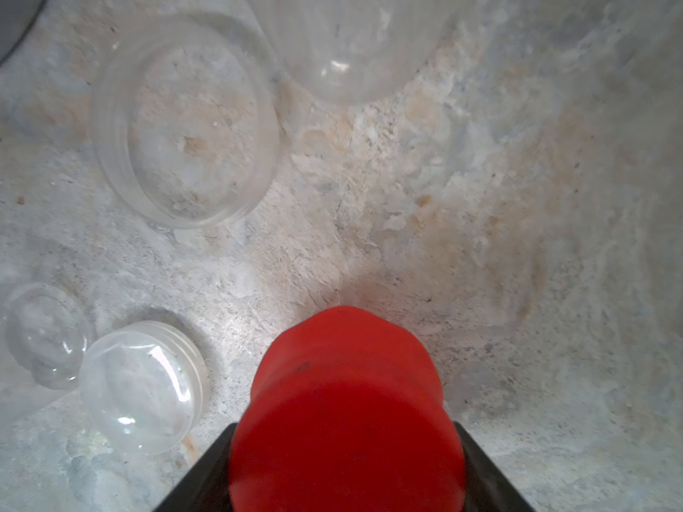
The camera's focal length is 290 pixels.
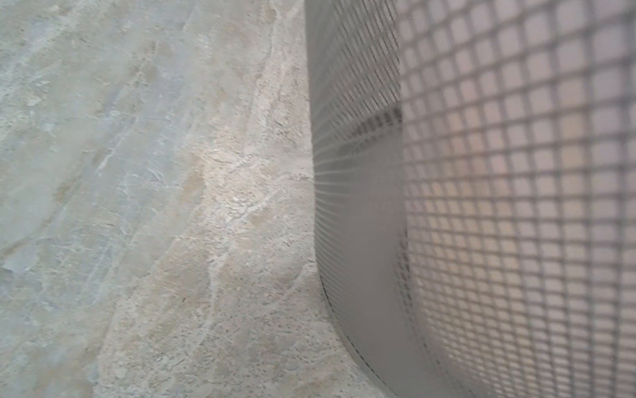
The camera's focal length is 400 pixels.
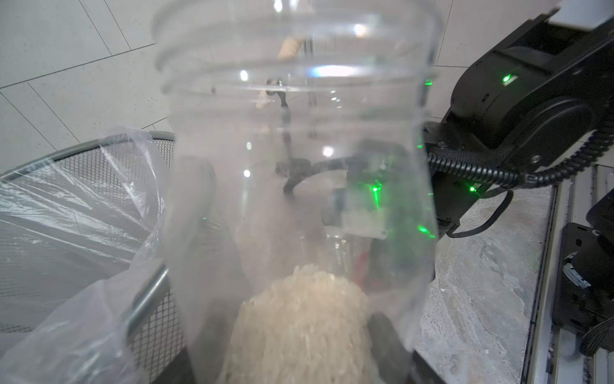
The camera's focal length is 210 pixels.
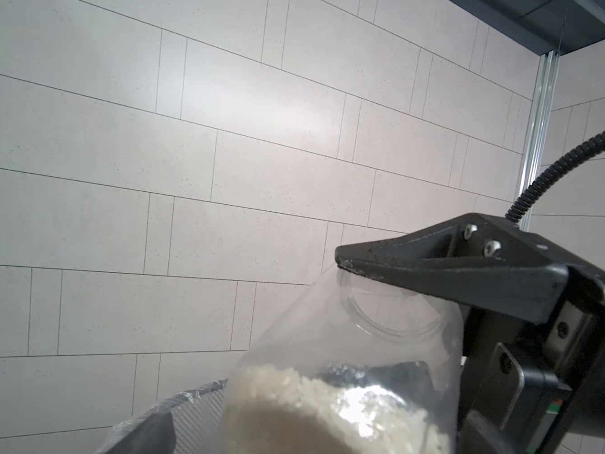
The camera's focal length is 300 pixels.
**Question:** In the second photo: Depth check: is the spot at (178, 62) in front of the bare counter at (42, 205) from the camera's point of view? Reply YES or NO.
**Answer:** NO

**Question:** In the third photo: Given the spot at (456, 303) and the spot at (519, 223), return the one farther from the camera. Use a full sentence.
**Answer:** Of the two, the spot at (456, 303) and the spot at (519, 223), the farther is the spot at (519, 223).

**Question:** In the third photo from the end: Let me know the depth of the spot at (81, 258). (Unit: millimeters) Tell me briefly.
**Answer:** The depth of the spot at (81, 258) is 236 mm.

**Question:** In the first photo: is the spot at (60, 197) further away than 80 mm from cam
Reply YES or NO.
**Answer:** YES

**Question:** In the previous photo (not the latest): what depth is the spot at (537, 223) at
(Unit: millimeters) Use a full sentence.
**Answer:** Looking through the camera, the spot at (537, 223) is about 402 mm away.

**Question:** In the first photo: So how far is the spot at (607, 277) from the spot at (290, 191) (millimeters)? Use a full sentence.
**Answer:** The spot at (290, 191) lies at a distance from the spot at (607, 277) of about 123 mm.

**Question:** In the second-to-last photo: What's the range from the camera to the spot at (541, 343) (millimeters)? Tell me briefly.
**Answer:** The spot at (541, 343) sits 282 mm from the camera.

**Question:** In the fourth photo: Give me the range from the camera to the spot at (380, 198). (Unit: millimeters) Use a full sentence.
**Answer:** The z-distance from the camera to the spot at (380, 198) is 676 mm.

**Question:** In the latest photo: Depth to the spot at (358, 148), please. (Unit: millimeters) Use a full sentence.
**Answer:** The distance between the lens and the spot at (358, 148) is 653 mm.

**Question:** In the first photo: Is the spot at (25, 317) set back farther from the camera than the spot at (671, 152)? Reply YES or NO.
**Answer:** YES

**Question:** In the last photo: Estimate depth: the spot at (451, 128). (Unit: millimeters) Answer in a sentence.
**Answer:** The distance from the camera to the spot at (451, 128) comes out to 733 mm.

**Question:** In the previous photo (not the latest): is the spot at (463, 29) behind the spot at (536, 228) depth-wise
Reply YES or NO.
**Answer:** YES

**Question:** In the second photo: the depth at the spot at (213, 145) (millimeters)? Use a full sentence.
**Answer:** The camera is separated from the spot at (213, 145) by 274 mm.

